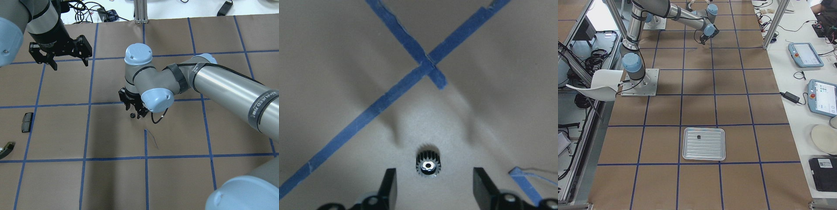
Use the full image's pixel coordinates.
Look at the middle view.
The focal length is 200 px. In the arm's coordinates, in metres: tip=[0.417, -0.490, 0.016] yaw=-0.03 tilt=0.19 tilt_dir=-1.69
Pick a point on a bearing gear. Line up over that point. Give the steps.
Bearing gear: pixel (429, 164)
Where the gripper would land: (433, 168)
Offset right in the picture ≈ -0.004 m
Offset up in the picture ≈ 0.003 m
Picture right, in the arm's axes = (cos(yaw), sin(yaw)) = (cos(-0.03), sin(-0.03)) = (1.000, -0.030)
Picture up, in the arm's axes = (-sin(yaw), cos(yaw)) = (0.030, 1.000)
Move = offset right × picture right + offset up × picture up = -0.004 × (1.000, -0.030) + 0.003 × (0.030, 1.000) = (-0.004, 0.003) m
Target = tip + move = (0.417, -0.490) + (-0.004, 0.003) = (0.413, -0.487) m
Length of the move = √((-0.004)² + 0.003²) = 0.005 m
Lined up before moving (within 0.02 m)? 0.005 < 0.02, so yes
